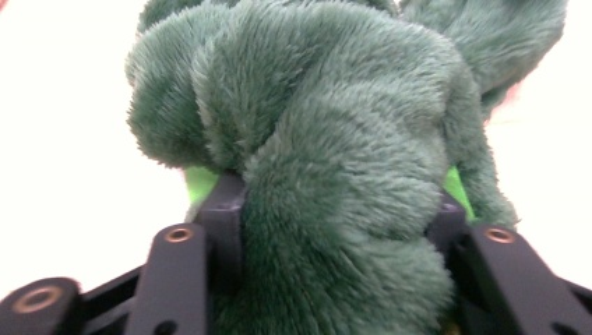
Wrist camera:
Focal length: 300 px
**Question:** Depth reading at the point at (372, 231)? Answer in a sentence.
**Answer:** I'd say 6cm.

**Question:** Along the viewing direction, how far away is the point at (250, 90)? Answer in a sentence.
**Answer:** The point at (250, 90) sits about 7cm away.

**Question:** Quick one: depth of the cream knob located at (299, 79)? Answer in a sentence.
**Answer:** I can't find the cream knob in this picture.

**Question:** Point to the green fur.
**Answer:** (328, 140)

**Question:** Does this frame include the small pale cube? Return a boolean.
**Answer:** False

